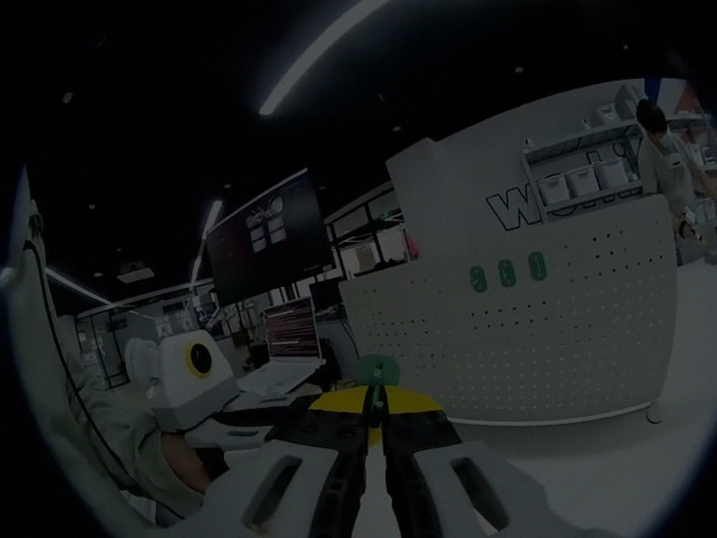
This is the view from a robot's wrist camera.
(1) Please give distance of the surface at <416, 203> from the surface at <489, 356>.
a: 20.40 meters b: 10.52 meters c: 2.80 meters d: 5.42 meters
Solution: c
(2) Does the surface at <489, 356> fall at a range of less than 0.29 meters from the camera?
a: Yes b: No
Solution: b
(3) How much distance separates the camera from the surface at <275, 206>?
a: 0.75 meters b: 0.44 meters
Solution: a
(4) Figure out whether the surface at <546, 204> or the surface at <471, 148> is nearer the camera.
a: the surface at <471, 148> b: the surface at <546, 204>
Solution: b
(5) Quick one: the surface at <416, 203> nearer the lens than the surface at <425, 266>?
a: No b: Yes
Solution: a
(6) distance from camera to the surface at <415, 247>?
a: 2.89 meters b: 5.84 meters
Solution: a
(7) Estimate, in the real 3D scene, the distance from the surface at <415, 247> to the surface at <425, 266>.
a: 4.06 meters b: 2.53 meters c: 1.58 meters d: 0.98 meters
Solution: b
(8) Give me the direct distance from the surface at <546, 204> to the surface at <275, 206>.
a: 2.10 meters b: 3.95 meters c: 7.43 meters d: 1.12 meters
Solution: a
